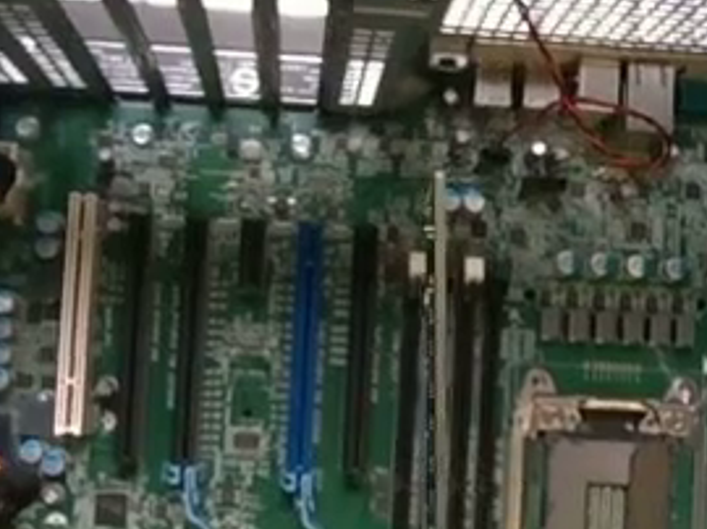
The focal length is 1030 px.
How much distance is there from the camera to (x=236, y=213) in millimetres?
385

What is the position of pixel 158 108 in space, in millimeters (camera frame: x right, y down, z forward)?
(-72, -58, 387)

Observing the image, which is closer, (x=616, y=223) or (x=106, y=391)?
(x=106, y=391)

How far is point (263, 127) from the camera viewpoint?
1.277 ft

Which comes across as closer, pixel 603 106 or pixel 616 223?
pixel 603 106

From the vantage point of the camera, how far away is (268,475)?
0.375 m

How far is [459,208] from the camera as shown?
1.276 ft

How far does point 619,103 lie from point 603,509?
5.86 inches

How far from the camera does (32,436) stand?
36.8cm

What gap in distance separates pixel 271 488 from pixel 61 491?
76mm

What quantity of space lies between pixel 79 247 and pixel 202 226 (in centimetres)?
4.4

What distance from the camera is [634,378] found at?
38.7 centimetres

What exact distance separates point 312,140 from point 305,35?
3.31 inches

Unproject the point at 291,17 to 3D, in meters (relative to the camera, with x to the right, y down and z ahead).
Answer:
(-0.017, -0.069, 0.294)

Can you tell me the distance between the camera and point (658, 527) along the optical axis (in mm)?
381

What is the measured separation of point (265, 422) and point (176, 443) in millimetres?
33

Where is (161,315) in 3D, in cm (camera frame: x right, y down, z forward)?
(-7.1, 1.9, 37.8)

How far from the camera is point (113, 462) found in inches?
14.63

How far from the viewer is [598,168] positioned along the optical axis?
15.55 inches

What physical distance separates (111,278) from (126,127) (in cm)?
5.7
